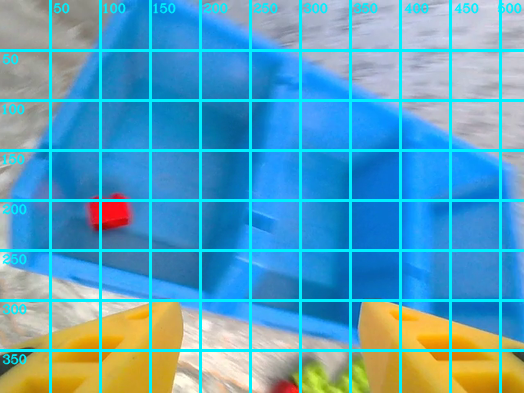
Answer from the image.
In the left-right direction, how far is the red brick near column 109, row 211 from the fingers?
14 centimetres left.

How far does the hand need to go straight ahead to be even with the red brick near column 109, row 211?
About 17 centimetres.

